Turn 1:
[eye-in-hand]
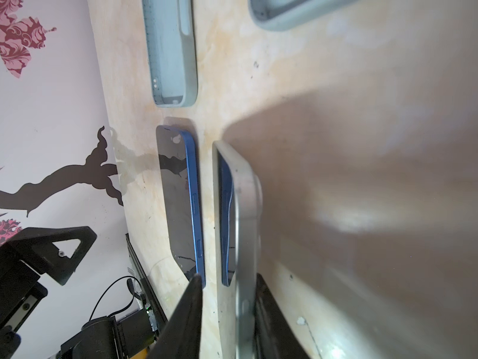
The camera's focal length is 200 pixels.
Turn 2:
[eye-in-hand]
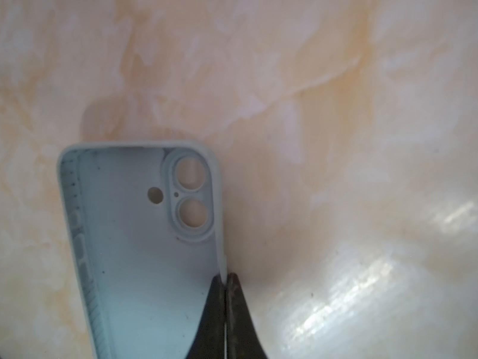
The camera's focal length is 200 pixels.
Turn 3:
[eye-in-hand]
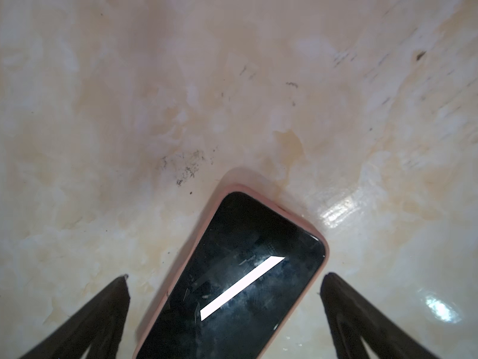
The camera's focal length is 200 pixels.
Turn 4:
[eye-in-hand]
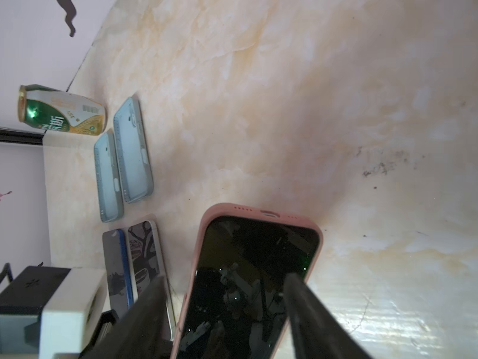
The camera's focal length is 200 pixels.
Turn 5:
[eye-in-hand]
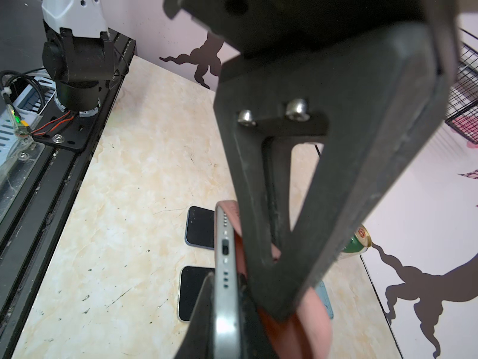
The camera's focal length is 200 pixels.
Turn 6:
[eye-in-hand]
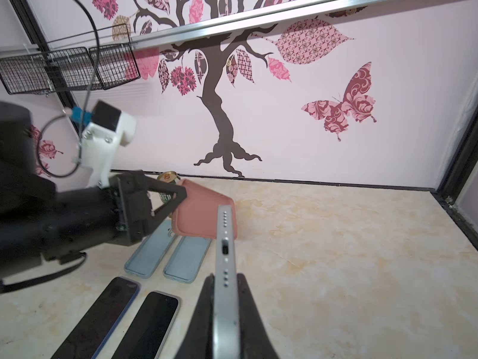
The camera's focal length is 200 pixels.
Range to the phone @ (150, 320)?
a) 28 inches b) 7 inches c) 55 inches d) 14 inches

d)

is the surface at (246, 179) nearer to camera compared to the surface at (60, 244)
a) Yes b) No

b)

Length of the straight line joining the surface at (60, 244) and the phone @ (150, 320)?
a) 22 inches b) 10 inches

b)

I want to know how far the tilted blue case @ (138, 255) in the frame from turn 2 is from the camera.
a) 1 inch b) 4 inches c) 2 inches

b)

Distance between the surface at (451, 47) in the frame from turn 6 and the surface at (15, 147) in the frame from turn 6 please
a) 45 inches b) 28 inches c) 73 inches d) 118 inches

b)

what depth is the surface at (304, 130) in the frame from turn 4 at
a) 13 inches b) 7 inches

b)

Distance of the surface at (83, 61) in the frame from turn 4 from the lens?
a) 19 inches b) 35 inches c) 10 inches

a)

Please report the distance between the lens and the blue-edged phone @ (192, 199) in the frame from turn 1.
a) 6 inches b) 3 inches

a)

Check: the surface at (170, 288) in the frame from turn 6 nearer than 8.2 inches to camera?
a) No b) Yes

a)

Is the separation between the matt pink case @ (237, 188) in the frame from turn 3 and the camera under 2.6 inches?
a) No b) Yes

a)

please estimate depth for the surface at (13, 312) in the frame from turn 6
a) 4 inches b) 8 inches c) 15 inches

c)

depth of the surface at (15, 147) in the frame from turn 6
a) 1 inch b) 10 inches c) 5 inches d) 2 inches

c)

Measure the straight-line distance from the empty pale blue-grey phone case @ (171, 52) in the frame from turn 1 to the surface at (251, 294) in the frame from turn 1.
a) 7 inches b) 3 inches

a)

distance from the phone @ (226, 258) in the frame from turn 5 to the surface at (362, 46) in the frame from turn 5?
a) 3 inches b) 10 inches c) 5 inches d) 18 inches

a)

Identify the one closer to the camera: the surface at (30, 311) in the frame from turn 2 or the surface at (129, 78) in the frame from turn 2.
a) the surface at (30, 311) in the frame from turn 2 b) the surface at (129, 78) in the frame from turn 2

b)

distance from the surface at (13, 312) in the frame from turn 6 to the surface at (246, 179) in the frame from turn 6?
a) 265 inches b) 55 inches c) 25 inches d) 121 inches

c)

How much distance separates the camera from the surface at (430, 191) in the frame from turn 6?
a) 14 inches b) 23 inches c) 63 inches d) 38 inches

b)

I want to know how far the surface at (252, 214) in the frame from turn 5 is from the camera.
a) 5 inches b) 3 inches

b)

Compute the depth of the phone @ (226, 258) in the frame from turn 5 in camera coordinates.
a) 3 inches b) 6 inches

a)

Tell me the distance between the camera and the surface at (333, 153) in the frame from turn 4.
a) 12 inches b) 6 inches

b)

